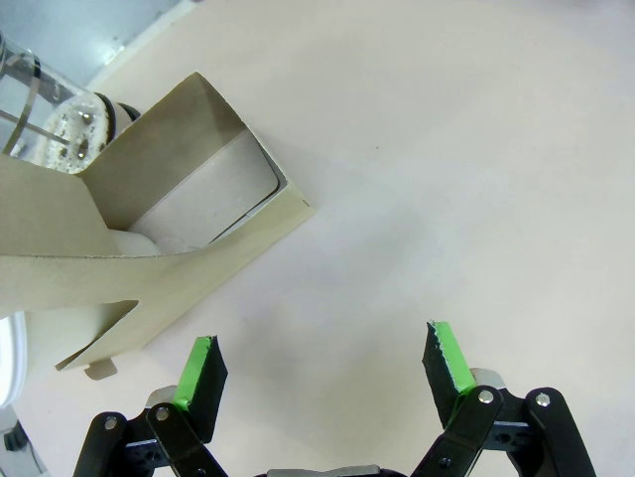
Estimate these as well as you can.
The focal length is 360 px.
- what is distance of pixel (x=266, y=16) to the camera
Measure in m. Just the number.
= 0.26
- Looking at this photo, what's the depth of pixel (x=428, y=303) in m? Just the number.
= 0.23
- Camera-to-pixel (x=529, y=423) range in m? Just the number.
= 0.08
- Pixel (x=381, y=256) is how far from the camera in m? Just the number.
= 0.23
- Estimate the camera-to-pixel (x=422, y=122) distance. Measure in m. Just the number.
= 0.24
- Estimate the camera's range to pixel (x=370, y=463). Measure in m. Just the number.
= 0.22
